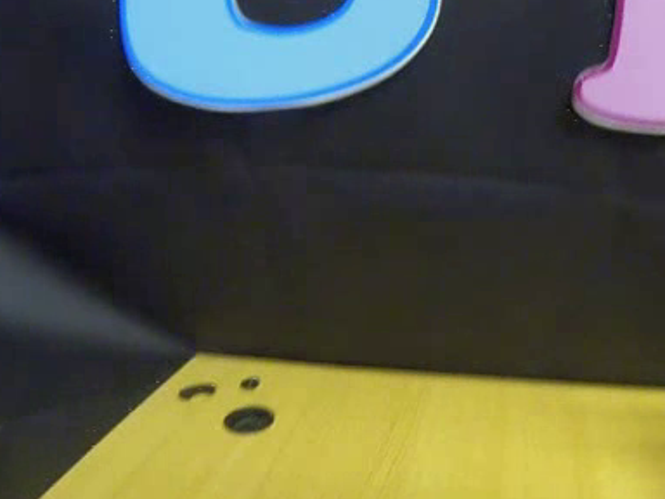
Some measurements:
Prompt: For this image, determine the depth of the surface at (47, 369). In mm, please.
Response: Roughly 634 millimetres.

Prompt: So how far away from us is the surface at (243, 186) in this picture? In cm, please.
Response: 52.7 centimetres, roughly.

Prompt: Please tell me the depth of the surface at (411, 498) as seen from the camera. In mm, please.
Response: The surface at (411, 498) sits about 399 millimetres away.

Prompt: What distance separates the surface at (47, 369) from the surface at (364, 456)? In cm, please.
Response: My estimate is 43.7 centimetres.

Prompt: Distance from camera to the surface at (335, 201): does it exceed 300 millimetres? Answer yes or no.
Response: yes

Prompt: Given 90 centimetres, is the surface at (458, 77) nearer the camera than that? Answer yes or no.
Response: yes

